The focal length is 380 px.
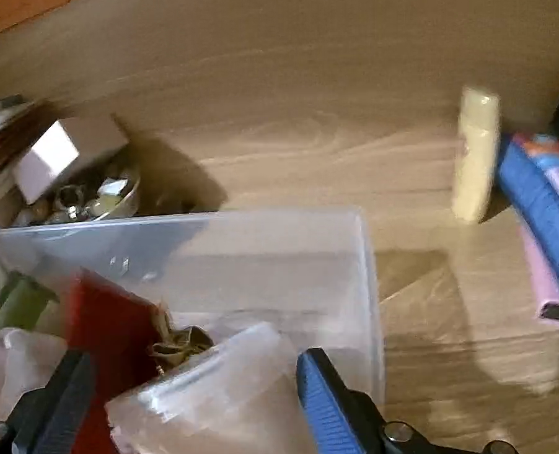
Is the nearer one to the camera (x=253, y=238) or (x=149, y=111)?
(x=253, y=238)

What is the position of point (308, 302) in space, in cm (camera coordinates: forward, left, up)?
(22.9, -1.8, -4.5)

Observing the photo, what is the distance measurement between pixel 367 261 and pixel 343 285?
6.2 cm

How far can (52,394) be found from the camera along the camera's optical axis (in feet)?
0.24

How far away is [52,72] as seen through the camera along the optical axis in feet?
0.89

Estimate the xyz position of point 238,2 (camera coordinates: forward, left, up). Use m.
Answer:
(0.243, 0.021, 0.164)

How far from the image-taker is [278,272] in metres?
0.22

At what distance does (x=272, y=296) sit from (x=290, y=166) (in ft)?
0.43

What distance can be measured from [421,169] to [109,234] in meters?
0.25

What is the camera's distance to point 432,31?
0.24 meters

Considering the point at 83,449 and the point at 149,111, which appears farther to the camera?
the point at 149,111

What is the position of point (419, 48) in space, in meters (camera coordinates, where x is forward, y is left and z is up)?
(0.254, -0.112, 0.134)

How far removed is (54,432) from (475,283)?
250 millimetres

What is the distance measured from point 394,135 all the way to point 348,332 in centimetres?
16.6

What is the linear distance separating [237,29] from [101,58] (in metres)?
0.11

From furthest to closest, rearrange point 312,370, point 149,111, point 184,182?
point 184,182, point 149,111, point 312,370

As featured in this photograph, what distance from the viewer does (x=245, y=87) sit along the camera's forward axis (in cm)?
28.4

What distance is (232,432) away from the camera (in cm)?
9.9

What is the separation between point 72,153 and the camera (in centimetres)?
23.9

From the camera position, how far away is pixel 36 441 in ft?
0.19

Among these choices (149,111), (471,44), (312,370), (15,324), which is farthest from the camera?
(149,111)

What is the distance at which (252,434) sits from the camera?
0.329ft

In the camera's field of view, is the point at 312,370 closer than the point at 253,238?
Yes
